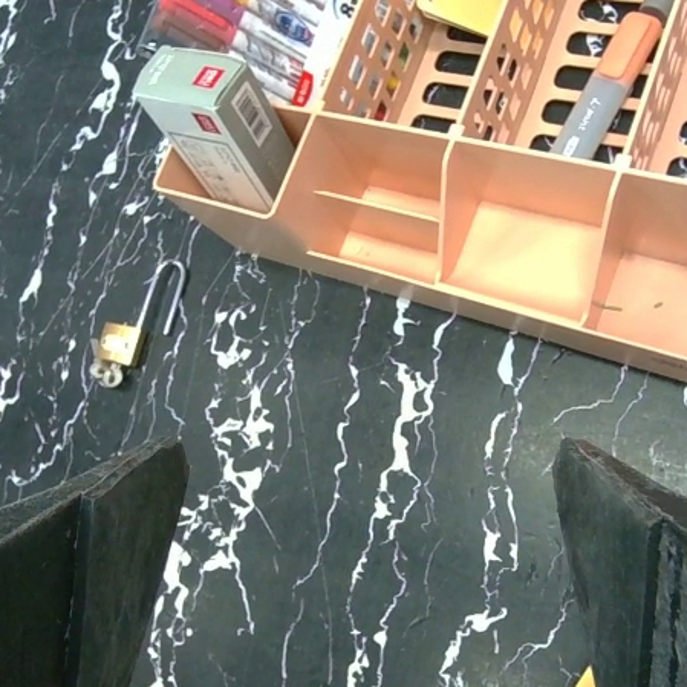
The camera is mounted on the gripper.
How far does the camera sit from the small grey box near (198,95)? In cm, please.
=> 31.6 cm
Which way is the small grey box from the gripper, left or right?
=> left
